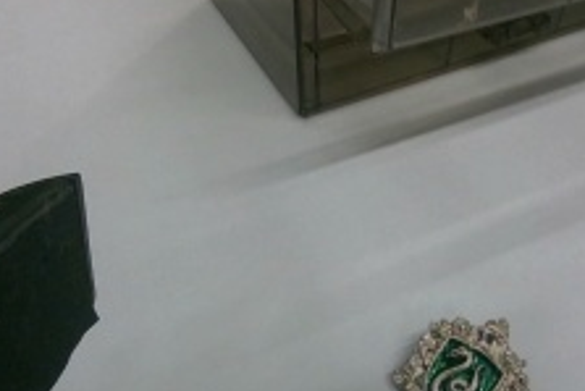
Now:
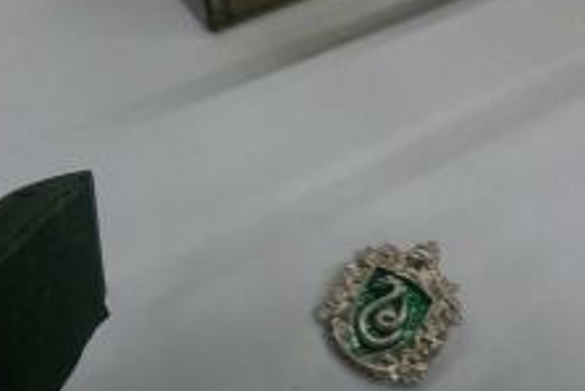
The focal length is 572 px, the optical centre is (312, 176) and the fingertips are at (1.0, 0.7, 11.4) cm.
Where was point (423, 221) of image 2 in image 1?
[494, 300]
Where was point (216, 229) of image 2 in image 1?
[300, 294]
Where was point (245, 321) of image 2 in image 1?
[325, 379]
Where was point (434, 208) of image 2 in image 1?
[504, 288]
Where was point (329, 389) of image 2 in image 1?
out of view
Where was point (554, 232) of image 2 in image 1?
out of view
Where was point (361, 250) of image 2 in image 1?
[436, 322]
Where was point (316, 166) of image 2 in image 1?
[394, 243]
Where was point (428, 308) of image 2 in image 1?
[499, 380]
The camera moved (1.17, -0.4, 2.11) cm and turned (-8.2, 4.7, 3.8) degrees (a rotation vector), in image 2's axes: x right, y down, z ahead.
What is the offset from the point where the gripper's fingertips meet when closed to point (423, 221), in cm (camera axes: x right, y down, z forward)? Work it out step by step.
In image 1: (494, 300)
Lens distortion: small
With the camera's turn undone = (494, 300) rotated by (8.2, -4.7, -3.8) degrees = (445, 204)
Shift in x = 445 − 423 = 22 px
Pixels from centre = 445 − 312 = 133 px
Depth = (focal length × move right − pixels from centre × move ahead) ÷ shift = (572 × 1.17 − 133 × 2.11) ÷ 22 = (669.24 − 280.63) ÷ 22 = 388.61 ÷ 22 = 17.7 cm
Right of the camera = (x − centre x) × depth ÷ focal length = (423 − 312) × 17.7 ÷ 572 = 3.4 cm
Down from the camera = (y − centre y) × depth ÷ focal length = (221 − 176) × 17.7 ÷ 572 = 1.4 cm
From the fingertips = (right, down, depth) − fingertips = (3.4, 1.4, 17.7) − (1.0, 0.7, 11.4) = (2.4, 0.7, 6.3) cm
Between the fingers? no
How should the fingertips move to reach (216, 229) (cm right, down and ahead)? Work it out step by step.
In image 1: (300, 294)
Lens distortion: small
With the camera's turn undone = (300, 294) rotated by (8.2, -4.7, -3.8) degrees = (259, 213)
Shift in x = 259 − 216 = 43 px
Pixels from centre = 259 − 312 = -53 px
Depth = (focal length × move right − pixels from centre × move ahead) ÷ shift = (572 × 1.17 − (-53) × 2.11) ÷ 43 = (669.24 − (-111.83)) ÷ 43 = 781.07 ÷ 43 = 18.2 cm
Right of the camera = (x − centre x) × depth ÷ focal length = (216 − 312) × 18.2 ÷ 572 = -3.1 cm
Down from the camera = (y − centre y) × depth ÷ focal length = (229 − 176) × 18.2 ÷ 572 = 1.7 cm
From the fingertips = (right, down, depth) − fingertips = (-3.1, 1.7, 18.2) − (1.0, 0.7, 11.4) = (-4.1, 1.0, 6.8) cm
Between the fingers? no
